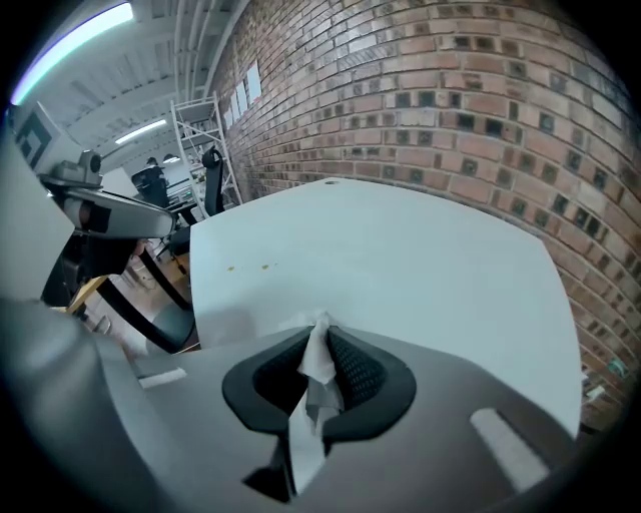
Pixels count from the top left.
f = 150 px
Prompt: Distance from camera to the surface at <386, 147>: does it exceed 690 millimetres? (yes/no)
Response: No

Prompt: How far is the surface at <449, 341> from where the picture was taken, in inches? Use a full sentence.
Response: The distance between the lens and the surface at <449, 341> is 3.8 inches.

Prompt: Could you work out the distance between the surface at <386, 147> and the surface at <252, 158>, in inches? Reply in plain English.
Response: Straight-line distance, the surface at <386, 147> to the surface at <252, 158>: 50.9 inches.

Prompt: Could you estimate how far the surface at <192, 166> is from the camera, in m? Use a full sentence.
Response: From where the picture was taken, the surface at <192, 166> is about 1.686 metres away.

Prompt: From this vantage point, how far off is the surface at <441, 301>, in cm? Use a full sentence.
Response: The estimated depth of the surface at <441, 301> from the camera is 12.9 centimetres.

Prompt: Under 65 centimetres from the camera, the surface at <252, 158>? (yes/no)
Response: No

